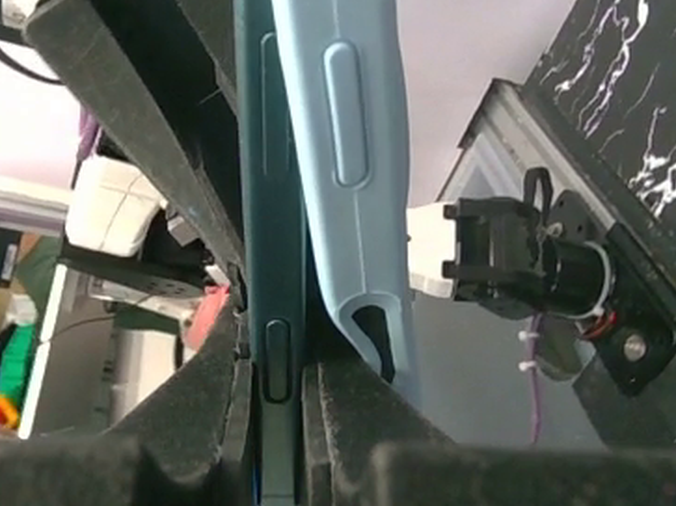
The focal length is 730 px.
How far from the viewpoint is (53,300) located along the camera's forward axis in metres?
0.982

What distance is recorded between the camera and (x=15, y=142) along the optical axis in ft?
2.629

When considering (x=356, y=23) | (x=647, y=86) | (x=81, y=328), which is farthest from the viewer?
(x=81, y=328)

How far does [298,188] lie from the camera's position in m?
0.092

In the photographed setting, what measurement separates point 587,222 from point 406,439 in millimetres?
617

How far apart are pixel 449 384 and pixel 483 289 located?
0.303 metres

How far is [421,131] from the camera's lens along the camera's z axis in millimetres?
873

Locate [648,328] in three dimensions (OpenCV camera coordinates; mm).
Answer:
(233, 56, 568)

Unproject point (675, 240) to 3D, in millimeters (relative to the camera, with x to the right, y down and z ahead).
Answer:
(253, -10, 566)

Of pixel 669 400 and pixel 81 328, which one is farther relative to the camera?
pixel 81 328

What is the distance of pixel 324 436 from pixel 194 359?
0.102ft

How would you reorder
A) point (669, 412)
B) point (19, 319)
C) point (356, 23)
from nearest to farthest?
point (356, 23) → point (669, 412) → point (19, 319)

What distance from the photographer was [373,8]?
0.073m

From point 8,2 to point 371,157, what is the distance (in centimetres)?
22.7

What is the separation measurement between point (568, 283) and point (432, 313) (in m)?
0.320

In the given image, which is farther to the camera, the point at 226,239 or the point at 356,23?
the point at 226,239

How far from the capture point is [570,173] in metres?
0.699

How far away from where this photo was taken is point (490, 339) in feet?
2.526

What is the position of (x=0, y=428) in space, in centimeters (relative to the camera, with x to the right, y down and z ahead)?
(-119.4, 62.3, 253.5)

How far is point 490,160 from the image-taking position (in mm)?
838

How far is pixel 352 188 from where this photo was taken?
0.276 ft
